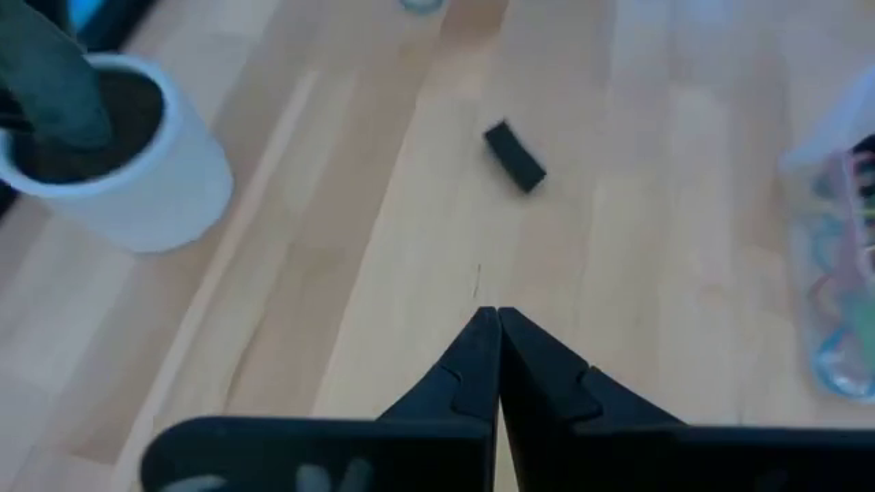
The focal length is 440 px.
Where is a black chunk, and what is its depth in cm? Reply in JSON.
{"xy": [517, 161], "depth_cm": 29.6}
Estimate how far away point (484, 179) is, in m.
0.309
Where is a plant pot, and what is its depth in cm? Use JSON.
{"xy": [153, 204], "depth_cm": 24.3}
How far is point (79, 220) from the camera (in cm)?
24.0
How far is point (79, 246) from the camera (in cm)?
28.2
